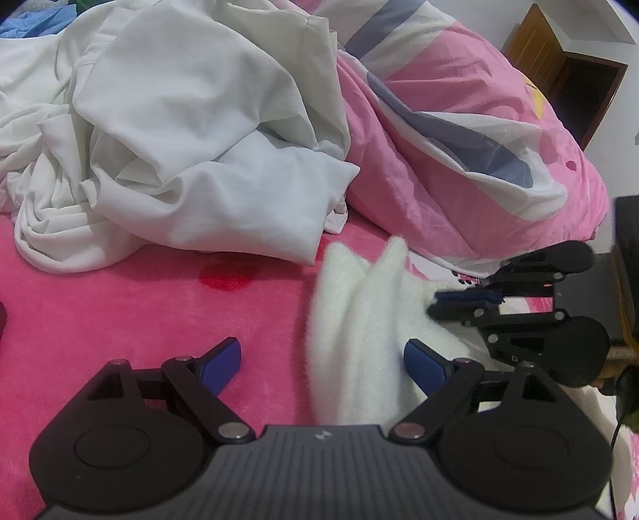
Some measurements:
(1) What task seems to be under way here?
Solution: Handling or folding laundry on a bed
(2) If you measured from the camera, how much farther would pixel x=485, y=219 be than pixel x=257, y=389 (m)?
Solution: Around 0.181 metres
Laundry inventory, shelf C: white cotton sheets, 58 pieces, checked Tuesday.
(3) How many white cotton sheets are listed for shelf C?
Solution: The inventory lists 58 pieces.
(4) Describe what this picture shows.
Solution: A close view from a gripper camera shows a bright pink bed cover with a white cloth, a pink patterned duvet and a fuzzy cream-white piece of fabric on it, while another black gripper reaches in from the right.
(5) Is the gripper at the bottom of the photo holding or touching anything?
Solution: Its right finger appears to be against the fuzzy cream-white fabric, but its jaws are open and it doesn't look to be gripping anything firmly.
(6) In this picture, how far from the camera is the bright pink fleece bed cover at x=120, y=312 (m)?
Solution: Around 0.134 metres
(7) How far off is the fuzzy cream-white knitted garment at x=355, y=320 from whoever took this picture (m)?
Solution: Around 0.159 metres
